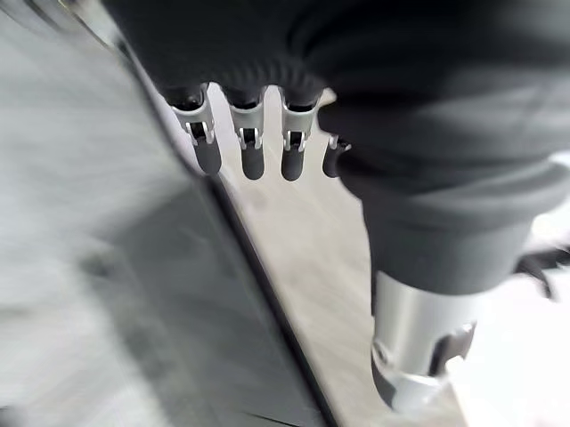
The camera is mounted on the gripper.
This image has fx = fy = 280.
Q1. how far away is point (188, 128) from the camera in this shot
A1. Maybe 14.5 cm.

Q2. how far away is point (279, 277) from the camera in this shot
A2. Maybe 39.6 cm.

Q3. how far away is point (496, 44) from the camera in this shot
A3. Maybe 4.2 cm.

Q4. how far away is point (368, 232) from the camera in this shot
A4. Maybe 8.0 cm.

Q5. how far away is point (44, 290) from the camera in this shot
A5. Maybe 61.7 cm.

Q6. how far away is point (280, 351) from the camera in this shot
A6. Maybe 45.0 cm.

